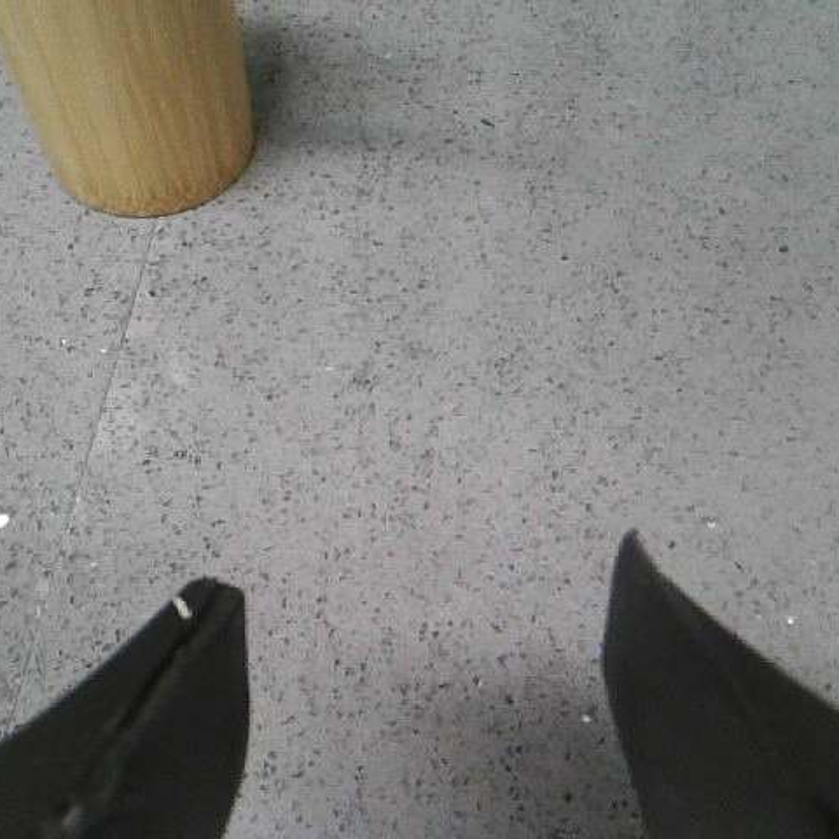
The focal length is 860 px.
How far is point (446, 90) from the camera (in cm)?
36.7
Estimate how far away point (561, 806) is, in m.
0.23
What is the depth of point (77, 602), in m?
0.26
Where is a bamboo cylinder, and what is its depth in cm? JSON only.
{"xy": [133, 86], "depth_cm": 27.6}
